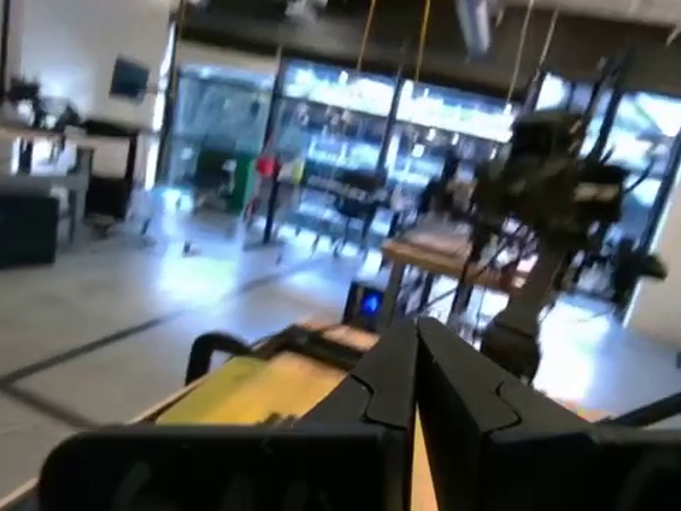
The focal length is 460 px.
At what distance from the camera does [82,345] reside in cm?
258.3

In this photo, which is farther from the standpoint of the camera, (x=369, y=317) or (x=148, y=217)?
(x=148, y=217)

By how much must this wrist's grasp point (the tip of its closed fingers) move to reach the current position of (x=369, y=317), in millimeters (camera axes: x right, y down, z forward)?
(176, 385, 2898)

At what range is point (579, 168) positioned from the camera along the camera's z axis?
1.462 feet

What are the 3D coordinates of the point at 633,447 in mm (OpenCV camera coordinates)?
(22, 15, 33)

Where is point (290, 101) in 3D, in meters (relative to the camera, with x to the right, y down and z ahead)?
(-0.542, -1.685, 5.096)

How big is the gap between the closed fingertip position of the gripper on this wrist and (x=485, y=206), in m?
0.392

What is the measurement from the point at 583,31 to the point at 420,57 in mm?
1531

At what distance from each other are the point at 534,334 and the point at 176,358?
235.1cm

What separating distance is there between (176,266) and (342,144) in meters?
2.096

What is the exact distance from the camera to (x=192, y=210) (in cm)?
563.9

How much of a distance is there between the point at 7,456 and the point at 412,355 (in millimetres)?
2175

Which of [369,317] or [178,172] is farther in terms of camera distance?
[178,172]

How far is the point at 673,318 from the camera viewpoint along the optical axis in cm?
359.7

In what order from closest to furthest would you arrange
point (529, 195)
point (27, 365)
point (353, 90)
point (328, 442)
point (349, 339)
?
point (328, 442)
point (529, 195)
point (349, 339)
point (27, 365)
point (353, 90)

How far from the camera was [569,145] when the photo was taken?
47.5cm

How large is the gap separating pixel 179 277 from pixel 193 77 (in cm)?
271.6

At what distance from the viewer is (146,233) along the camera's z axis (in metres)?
4.953

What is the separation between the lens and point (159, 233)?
5046 mm

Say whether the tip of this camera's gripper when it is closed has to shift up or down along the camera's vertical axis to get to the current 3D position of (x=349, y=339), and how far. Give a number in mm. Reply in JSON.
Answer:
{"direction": "down", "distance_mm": 146}

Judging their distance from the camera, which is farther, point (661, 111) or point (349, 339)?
point (661, 111)

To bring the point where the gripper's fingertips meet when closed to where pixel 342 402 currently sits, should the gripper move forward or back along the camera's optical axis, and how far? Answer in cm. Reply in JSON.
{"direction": "back", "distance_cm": 4.3}

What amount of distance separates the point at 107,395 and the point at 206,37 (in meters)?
4.443

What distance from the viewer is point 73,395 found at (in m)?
2.156

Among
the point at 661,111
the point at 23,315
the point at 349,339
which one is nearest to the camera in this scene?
the point at 349,339

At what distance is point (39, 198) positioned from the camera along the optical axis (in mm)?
3383

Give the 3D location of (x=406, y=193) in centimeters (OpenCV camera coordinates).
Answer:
(68.4, -63.3, 469.9)
